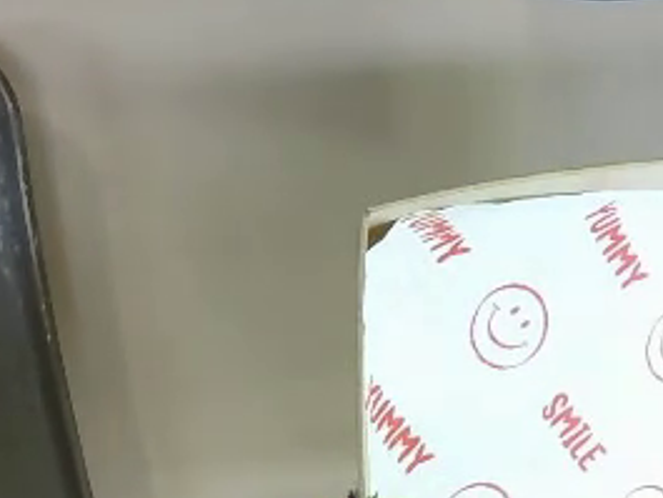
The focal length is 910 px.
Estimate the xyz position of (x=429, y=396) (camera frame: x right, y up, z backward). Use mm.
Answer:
(19, -28, -173)

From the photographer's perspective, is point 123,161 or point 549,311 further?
point 123,161

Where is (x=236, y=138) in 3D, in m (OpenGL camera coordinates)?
(-0.036, 0.041, -0.339)

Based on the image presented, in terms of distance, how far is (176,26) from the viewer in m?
0.330

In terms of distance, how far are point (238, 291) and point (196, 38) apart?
0.321 feet

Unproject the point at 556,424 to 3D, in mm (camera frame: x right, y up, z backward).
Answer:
(46, -36, -182)

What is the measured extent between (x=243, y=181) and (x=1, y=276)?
0.101 metres

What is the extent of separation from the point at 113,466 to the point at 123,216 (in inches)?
4.08

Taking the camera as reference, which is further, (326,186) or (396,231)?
(326,186)

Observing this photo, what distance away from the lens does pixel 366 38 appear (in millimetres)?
335

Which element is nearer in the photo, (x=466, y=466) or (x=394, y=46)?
(x=466, y=466)

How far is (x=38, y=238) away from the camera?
13.04 inches

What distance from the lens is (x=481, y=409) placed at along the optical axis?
17.6cm

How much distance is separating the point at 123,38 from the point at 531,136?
161 mm

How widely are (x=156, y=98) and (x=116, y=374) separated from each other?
0.109m

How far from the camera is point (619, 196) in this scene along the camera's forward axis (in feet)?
0.585

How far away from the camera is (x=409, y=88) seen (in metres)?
0.340

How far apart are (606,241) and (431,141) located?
0.171 m

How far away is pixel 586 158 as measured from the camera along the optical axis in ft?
1.147

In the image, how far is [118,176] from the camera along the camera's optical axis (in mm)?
339

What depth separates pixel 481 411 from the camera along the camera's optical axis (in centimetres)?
17.6
